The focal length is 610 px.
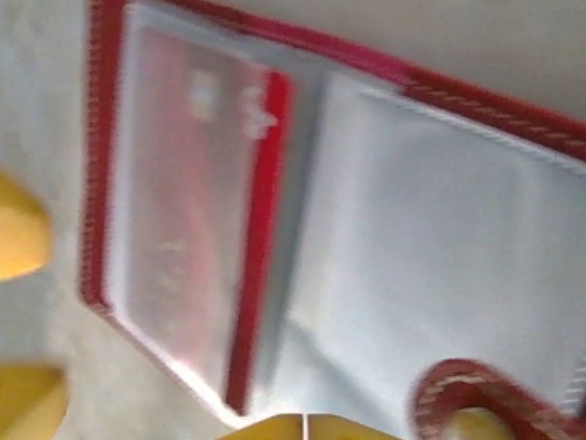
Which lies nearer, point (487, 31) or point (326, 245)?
point (487, 31)

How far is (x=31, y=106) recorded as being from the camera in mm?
228

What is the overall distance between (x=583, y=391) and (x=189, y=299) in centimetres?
9.7

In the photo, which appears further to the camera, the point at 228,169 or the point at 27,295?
the point at 27,295

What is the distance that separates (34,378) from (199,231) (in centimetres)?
7.4

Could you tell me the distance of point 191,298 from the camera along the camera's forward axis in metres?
0.16

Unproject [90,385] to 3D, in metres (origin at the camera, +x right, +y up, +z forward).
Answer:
(-0.079, -0.065, 0.240)

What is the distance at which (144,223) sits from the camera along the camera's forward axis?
168 mm

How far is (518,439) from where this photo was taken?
8.9 cm

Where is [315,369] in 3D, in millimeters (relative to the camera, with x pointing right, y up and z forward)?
(5, -33, 136)

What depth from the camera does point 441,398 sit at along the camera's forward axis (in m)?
0.10

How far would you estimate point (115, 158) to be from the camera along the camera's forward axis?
17.3cm

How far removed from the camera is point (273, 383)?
0.485 ft

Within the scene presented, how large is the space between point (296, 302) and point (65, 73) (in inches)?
4.86

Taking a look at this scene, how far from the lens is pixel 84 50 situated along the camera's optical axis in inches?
7.63

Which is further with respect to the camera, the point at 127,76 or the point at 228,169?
the point at 127,76

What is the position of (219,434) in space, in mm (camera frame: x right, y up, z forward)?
(-22, -64, 183)

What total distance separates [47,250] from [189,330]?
0.06 metres

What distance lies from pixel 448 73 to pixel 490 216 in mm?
26

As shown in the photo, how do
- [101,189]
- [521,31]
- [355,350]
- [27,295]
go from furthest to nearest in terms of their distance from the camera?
[27,295] > [101,189] > [355,350] > [521,31]

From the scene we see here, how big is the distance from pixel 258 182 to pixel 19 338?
0.21 metres

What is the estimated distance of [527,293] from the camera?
104mm

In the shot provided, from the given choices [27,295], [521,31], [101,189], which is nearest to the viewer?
[521,31]
